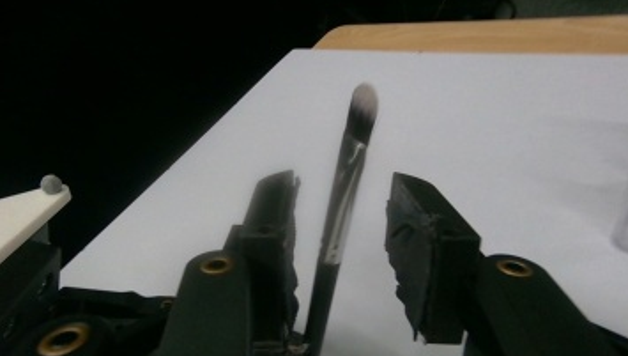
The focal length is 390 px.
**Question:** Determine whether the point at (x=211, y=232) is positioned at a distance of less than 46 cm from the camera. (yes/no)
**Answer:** Yes

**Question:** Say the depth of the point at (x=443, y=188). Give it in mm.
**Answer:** Somewhere near 290 mm.

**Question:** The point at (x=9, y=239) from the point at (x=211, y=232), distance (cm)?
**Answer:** They're about 23.3 cm apart.

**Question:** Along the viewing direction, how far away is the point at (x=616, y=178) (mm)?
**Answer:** The camera is 248 mm from the point at (x=616, y=178).

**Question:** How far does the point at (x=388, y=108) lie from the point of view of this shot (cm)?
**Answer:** It's 38.2 cm away.

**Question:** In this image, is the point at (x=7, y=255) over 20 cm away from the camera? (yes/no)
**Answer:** No

